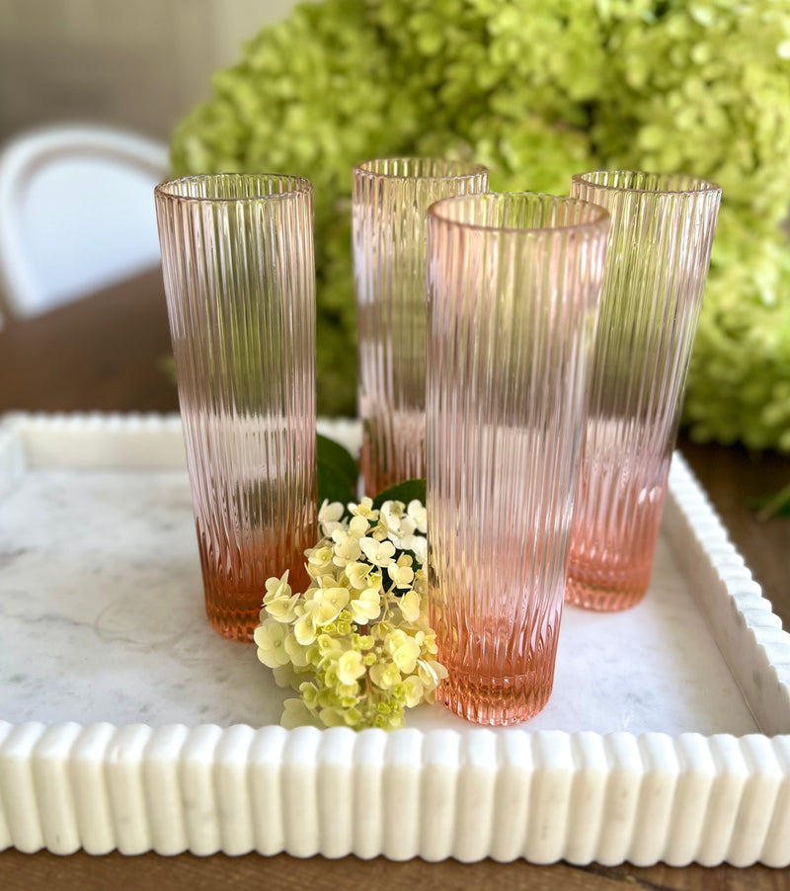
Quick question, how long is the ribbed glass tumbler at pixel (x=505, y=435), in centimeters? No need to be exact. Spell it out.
sixteen centimetres
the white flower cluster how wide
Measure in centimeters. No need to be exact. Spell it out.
six centimetres
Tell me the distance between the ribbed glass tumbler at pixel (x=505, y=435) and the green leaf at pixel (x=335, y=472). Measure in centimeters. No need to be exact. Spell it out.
thirteen centimetres
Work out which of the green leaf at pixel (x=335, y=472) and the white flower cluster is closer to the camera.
the white flower cluster
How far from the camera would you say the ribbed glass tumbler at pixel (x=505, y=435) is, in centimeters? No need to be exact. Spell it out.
forty-one centimetres
